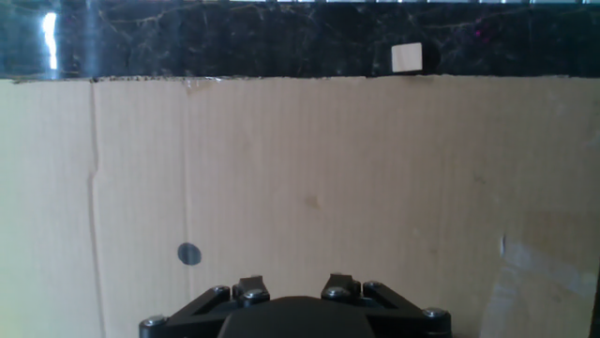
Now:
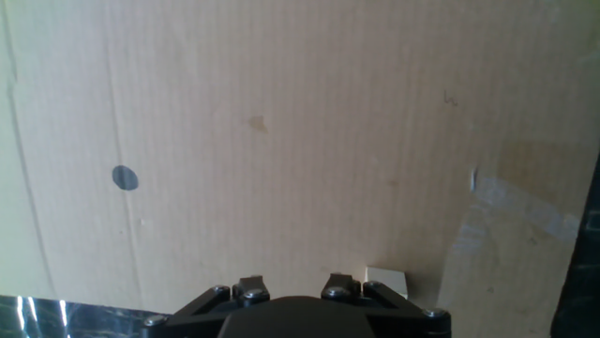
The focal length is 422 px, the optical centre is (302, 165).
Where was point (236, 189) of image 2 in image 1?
[291, 260]
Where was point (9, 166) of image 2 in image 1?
[81, 247]
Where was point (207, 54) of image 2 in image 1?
[269, 145]
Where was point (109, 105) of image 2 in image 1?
[180, 190]
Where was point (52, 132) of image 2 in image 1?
[126, 215]
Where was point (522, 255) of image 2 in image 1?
[549, 312]
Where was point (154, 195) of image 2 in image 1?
[215, 269]
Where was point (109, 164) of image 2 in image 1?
[175, 242]
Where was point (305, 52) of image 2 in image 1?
[353, 141]
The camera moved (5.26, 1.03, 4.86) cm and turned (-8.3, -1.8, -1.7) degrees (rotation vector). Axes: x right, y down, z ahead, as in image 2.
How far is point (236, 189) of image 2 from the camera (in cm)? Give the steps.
Same point in image 1: (291, 260)
Lens distortion: small
Corrected for the turn = (291, 260) rotated by (8.3, 1.8, 1.7) degrees = (303, 197)
Shift in x = 303 - 236 = 67 px
Pixels from centre = 303 - 302 = 1 px
Depth = (focal length · move right - pixels from centre · move ahead) / shift = (422 · 5.26 - 1 · 4.86) / 67 = (2219.72 - 4.86) / 67 = 2214.86 / 67 = 33.1 cm
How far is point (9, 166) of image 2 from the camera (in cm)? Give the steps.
Same point in image 1: (81, 247)
Lens distortion: small
Corrected for the turn = (81, 247) rotated by (8.3, 1.8, 1.7) degrees = (100, 178)
Shift in x = 100 - 9 = 91 px
Pixels from centre = 100 - 302 = -202 px
Depth = (focal length · move right - pixels from centre · move ahead) / shift = (422 · 5.26 - (-202) · 4.86) / 91 = (2219.72 - (-981.72)) / 91 = 3201.44 / 91 = 35.2 cm
